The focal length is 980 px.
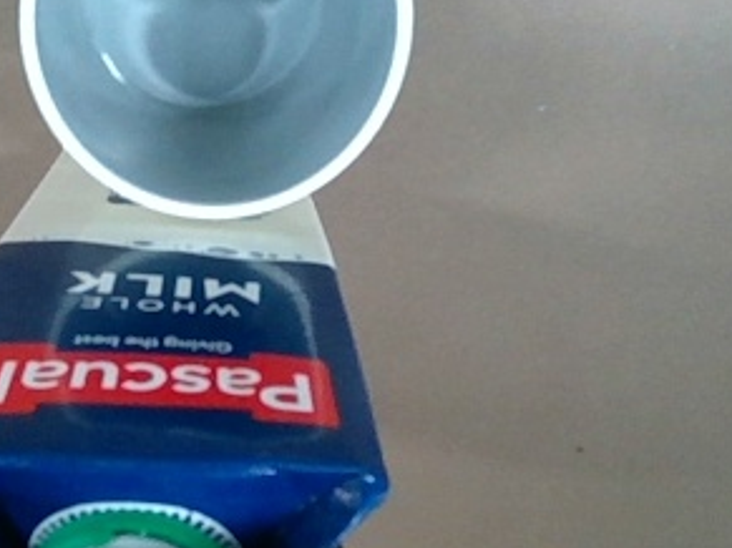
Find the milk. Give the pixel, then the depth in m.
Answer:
[154, 380], 0.144 m

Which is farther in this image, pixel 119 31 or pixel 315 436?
pixel 119 31

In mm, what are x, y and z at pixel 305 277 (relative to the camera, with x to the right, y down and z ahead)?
(-12, 1, 183)

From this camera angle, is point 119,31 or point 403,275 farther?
point 403,275

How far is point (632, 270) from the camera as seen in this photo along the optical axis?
329 millimetres

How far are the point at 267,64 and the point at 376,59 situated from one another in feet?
0.26

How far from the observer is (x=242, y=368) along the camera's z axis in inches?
5.92

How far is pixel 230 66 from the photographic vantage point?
28.5 centimetres

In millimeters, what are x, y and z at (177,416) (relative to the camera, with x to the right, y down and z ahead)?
(-27, 20, 137)

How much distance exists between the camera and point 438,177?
0.31 meters

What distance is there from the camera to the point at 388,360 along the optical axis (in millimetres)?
326

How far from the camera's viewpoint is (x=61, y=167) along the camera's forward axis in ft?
0.75

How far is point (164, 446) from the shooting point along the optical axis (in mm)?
130

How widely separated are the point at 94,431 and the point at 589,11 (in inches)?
8.58

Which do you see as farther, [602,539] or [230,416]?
[602,539]

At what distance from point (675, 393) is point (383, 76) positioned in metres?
0.19

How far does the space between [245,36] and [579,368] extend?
156 mm

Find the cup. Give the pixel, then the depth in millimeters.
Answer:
(217,13), 279 millimeters

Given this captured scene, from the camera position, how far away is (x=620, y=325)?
1.100 ft
